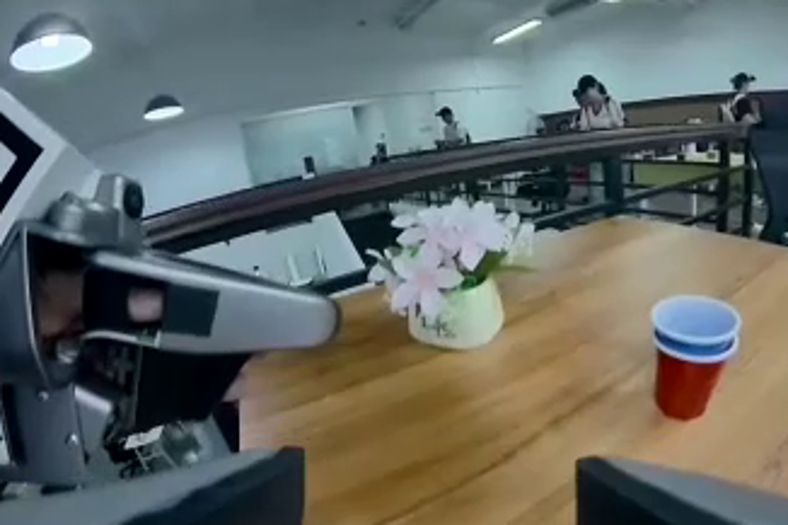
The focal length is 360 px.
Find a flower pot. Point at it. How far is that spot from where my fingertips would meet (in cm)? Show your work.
Where the fingertips would meet: pixel (410, 446), depth: about 10.7 cm
Flower pot: pixel (467, 322), depth: about 44.4 cm
Ahead = object depth - fingertip depth = 44.4 - 10.7 = 33.7 cm
Right of the fingertips: about 4.9 cm
Down from the fingertips: about 0.7 cm
Straight-line distance = sqrt(ahead^2 + right^2 + down^2) = sqrt(33.7^2 + 4.9^2 + 0.7^2) = 34.1 cm
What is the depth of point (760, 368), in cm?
31.2
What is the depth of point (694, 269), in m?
0.571
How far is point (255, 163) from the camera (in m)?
5.143
